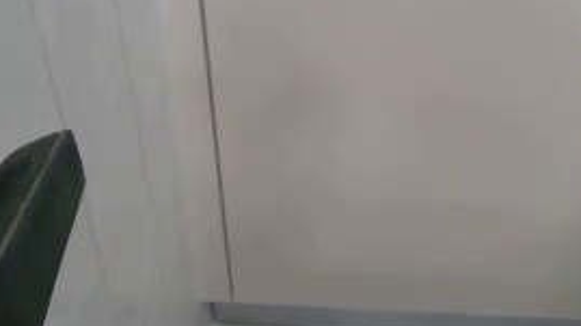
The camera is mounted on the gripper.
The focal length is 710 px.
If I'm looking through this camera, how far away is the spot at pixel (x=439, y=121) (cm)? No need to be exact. ~60 centimeters
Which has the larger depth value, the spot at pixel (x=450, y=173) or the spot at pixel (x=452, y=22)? the spot at pixel (x=450, y=173)
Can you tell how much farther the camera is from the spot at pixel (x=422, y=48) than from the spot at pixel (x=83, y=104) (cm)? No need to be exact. ~19 centimeters
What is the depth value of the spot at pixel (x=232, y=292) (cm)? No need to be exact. ~76 centimeters
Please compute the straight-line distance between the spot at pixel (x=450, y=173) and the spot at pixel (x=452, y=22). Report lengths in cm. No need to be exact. ~16 centimeters
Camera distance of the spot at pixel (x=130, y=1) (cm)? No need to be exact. ~44 centimeters
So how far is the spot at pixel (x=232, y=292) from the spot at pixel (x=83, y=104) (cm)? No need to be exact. ~43 centimeters
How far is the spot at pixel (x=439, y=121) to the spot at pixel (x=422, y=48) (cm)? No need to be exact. ~8 centimeters
